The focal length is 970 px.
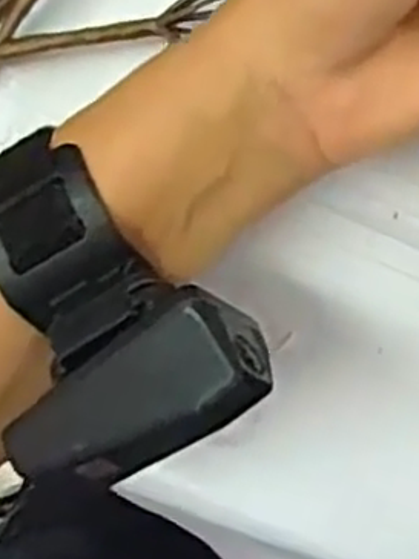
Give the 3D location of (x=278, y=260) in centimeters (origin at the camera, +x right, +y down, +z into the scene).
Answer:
(2.3, -0.6, 32.3)

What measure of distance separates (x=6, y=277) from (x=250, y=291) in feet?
0.305

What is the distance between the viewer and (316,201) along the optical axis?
0.325m

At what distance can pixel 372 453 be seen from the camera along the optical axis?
322 millimetres

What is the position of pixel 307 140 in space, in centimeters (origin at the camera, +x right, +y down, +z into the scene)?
(2.6, -3.7, 25.5)

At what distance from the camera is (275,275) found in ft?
1.060

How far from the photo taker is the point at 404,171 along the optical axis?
0.327 meters

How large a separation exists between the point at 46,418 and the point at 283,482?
3.80 inches

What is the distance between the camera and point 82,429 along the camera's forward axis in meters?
0.259

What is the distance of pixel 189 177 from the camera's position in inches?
10.12

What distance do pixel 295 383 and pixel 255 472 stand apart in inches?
1.23

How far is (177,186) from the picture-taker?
0.847 ft

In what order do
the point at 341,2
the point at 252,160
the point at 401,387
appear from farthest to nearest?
1. the point at 401,387
2. the point at 252,160
3. the point at 341,2

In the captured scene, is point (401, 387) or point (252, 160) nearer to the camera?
point (252, 160)

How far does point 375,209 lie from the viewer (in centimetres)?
32.6

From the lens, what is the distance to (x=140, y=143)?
0.255 metres

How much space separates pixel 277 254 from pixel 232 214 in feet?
0.190

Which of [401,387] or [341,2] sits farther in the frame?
[401,387]

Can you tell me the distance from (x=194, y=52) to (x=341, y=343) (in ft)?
0.389

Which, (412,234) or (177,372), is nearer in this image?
(177,372)

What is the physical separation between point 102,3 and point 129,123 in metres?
0.096

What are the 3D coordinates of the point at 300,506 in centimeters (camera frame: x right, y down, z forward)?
(3.0, 7.3, 32.5)

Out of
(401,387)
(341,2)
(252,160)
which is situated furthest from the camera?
(401,387)
